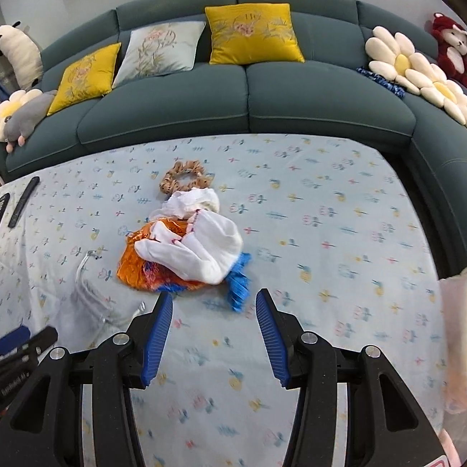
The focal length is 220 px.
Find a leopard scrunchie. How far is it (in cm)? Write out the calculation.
Position in the image: (184, 178)
Opposite edges: (161, 180), (204, 171)
Size in the image = sqrt((204 - 161)^2 + (180 - 171)^2) = 44 px
True size: about 6.7 cm
Distance = focal length * true size / size in the image = 220 * 6.7 / 44 = 33.5 cm
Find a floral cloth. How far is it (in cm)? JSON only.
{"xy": [338, 223], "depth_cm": 25.5}
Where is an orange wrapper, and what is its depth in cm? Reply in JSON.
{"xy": [140, 264], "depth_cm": 24.9}
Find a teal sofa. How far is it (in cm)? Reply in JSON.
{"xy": [248, 97], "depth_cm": 62.6}
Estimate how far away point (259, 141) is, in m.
0.359
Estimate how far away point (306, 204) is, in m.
0.278
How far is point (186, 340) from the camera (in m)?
0.212
